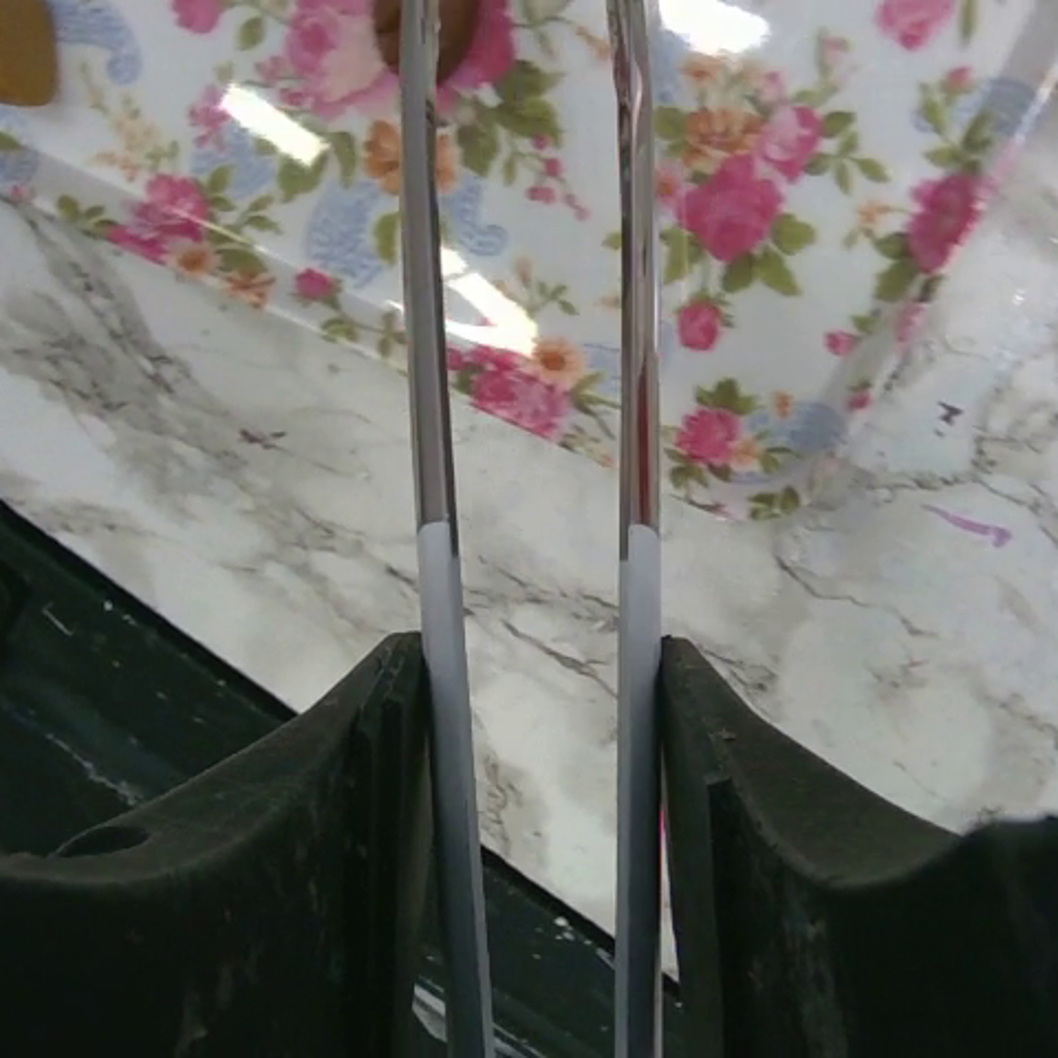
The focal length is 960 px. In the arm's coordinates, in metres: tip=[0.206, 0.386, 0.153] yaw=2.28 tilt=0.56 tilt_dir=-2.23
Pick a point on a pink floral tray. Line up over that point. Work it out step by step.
Pink floral tray: pixel (208, 153)
Spot straight below the gripper: (619, 465)
Offset right in the picture ≈ -0.113 m
Offset up in the picture ≈ 0.082 m
Picture right, in the arm's axes = (cos(yaw), sin(yaw)) = (cos(2.28), sin(2.28)) = (-0.651, 0.759)
Picture up, in the arm's axes = (-sin(yaw), cos(yaw)) = (-0.759, -0.651)
Move = offset right × picture right + offset up × picture up = -0.113 × (-0.651, 0.759) + 0.082 × (-0.759, -0.651) = (0.011, -0.139) m
Goal = tip + move = (0.206, 0.386) + (0.011, -0.139) = (0.217, 0.247) m
Length of the move = √(0.011² + (-0.139)²) = 0.139 m
Lined up before moving (within 0.02 m)? 0.139 ≥ 0.02, so no
